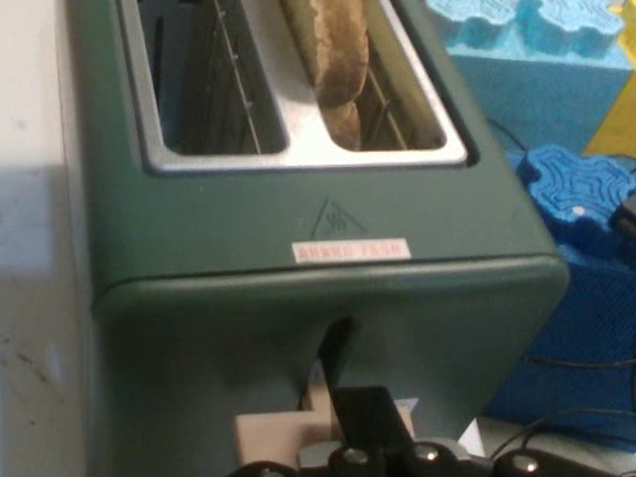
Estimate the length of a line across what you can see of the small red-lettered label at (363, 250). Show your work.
Real size ≈ 2.8 cm
Opposite edges: (293, 253), (409, 249)
Size in pixels = √((409 - 293)² + (253 - 249)²) = 116 px
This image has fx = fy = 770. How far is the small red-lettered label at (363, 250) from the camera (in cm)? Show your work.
Depth = focal length · real size / size in pixels = 770 · 2.8 / 116 = 18.6 cm
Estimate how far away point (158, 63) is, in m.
0.321
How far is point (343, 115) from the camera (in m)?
0.225
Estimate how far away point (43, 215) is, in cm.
38.0
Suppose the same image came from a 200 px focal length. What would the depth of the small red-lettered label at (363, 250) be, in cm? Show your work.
Depth = focal length · real size / size in pixels = 200 · 2.8 / 116 = 4.8 cm
